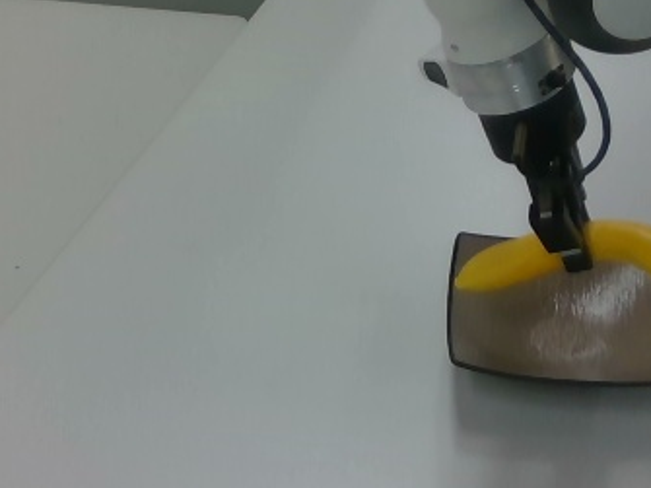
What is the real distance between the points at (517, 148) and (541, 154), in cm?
1.8
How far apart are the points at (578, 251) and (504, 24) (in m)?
0.23
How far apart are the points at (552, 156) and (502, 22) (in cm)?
12.6
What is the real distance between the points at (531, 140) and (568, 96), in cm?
4.3
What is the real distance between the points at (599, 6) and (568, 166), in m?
0.22
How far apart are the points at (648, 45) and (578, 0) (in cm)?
6.3
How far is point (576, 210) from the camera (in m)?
0.96
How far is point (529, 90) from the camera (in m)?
0.87
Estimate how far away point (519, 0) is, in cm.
83.7
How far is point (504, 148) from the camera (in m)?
0.93
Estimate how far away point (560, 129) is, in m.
0.91
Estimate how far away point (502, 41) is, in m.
0.85
